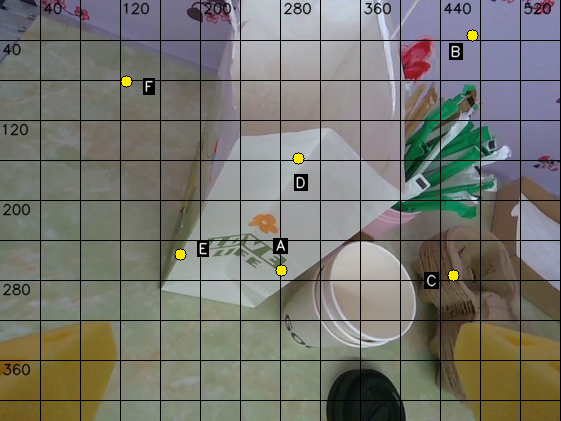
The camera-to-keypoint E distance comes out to 281 mm.
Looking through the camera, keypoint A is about 302 mm away.
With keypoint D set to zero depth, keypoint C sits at 216 mm.
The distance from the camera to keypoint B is 500 mm.
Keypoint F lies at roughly 479 mm from the camera.
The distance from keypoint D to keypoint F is 391 mm.
